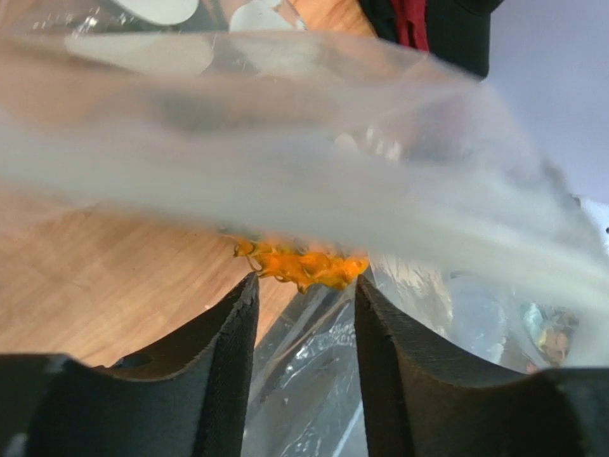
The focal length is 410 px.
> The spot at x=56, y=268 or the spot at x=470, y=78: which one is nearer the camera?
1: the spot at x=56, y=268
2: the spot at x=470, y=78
1
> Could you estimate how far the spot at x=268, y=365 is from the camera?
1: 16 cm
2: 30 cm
2
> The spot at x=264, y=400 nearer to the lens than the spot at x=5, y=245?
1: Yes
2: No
2
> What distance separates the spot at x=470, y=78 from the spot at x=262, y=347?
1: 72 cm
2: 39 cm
2
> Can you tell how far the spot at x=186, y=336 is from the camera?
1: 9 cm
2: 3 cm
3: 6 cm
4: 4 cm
1
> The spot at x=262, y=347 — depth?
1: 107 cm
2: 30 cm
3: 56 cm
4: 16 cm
2
